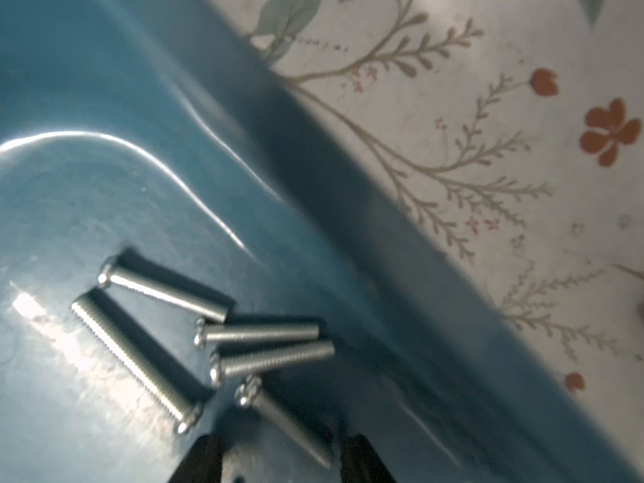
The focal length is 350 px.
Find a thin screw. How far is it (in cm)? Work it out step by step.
Location: (186, 411)
Opposite edges: (84, 294), (194, 424)
Size in the image = √((194 - 84)² + (424 - 294)²) = 170 px
True size ≈ 4.3 cm
Distance from the camera = focal length · true size / size in the image = 350 · 4.3 / 170 = 8.9 cm
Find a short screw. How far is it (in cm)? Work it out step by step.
Location: (292, 332)
Opposite edges: (195, 333), (319, 333)
Size in the image = 319 - 195 = 124 px
True size ≈ 3.4 cm
Distance from the camera = focal length · true size / size in the image = 350 · 3.4 / 124 = 9.6 cm
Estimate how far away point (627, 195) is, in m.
0.106
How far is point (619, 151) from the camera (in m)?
0.104
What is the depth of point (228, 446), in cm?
10.0
